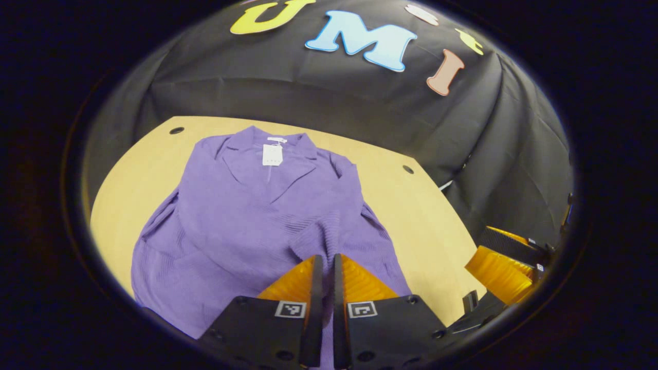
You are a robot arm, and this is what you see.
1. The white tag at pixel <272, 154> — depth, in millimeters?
402
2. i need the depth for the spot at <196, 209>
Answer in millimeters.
198
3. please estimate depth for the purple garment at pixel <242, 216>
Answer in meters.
0.228
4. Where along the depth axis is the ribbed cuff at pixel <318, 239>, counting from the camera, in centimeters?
16.7
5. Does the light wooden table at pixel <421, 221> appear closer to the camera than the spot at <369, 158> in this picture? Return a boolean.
true
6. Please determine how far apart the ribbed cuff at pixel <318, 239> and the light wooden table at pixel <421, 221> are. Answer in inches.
13.9
